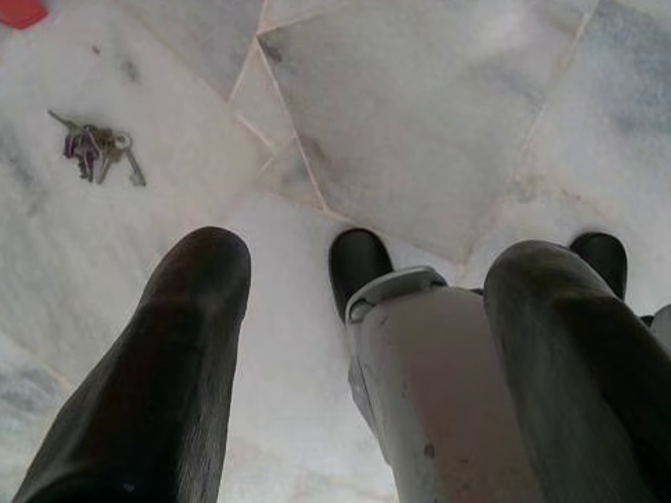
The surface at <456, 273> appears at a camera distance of 25.4 in.
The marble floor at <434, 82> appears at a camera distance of 24.8 in.
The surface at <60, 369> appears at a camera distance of 25.5 in.
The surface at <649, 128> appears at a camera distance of 25.0 in.
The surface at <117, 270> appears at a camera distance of 25.2 in.
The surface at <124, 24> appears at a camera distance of 24.5 in.
